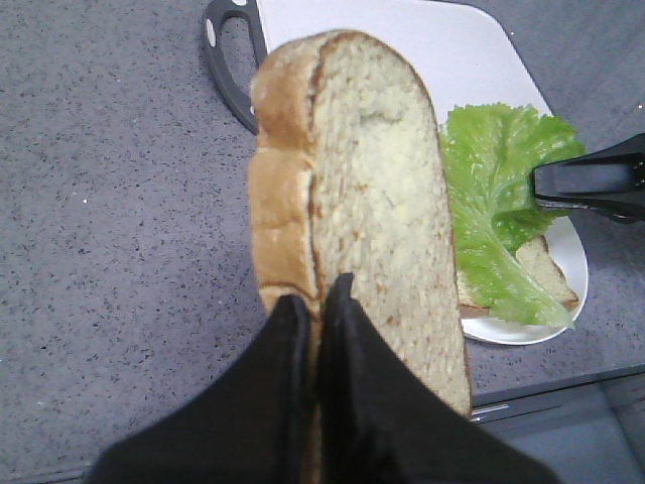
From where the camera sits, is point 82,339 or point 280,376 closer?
point 280,376

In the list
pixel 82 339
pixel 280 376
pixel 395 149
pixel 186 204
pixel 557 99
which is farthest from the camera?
pixel 557 99

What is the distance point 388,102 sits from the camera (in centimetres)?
15.3

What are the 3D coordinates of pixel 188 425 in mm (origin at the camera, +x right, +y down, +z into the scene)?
(-17, 27, 65)

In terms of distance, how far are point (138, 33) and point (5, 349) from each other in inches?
11.40

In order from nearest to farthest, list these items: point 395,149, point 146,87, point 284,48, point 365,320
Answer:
point 365,320
point 284,48
point 395,149
point 146,87

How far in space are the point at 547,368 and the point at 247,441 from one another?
14.17 inches

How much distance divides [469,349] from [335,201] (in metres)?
0.271

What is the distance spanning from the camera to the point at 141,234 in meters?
0.339

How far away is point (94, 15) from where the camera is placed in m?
0.440

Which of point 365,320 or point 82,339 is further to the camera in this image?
point 82,339

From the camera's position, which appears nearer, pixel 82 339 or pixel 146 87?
pixel 82 339

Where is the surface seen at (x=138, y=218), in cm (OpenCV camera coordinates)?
(-12.8, -0.1, 34.5)

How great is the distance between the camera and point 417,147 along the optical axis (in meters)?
0.168

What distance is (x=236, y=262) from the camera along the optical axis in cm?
34.6

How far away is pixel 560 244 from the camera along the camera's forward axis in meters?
0.420

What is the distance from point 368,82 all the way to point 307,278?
6.3 centimetres

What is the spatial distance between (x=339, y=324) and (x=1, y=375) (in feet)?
0.831

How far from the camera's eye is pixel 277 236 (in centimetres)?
11.8

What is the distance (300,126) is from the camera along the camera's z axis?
0.118 m

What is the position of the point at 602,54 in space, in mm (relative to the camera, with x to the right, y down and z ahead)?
(361, -213, 645)

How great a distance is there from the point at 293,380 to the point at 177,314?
0.247 metres

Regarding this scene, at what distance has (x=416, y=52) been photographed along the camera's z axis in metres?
0.532
